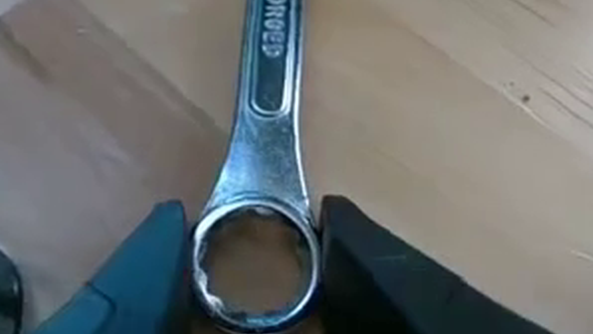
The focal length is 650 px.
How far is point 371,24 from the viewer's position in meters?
0.111

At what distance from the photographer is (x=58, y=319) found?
0.065 meters

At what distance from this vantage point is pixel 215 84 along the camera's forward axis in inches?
4.03

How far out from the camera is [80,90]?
0.321ft

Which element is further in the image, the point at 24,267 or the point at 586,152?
the point at 586,152

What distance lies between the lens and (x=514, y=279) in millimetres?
100

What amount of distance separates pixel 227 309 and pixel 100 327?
27 mm

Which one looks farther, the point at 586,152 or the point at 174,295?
the point at 586,152

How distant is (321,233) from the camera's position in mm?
96

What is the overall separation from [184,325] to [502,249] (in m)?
0.048

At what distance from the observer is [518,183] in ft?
0.346

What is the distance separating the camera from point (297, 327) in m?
0.089

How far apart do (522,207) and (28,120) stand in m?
0.076

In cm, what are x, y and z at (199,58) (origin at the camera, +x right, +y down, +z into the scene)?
(-1.6, -1.8, 10.4)

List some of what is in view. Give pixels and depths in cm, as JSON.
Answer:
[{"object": "silver wrench", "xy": [267, 40], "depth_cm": 10.3}]

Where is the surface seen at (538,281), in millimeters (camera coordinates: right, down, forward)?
(34, 16, 100)

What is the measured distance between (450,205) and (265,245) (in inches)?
1.15
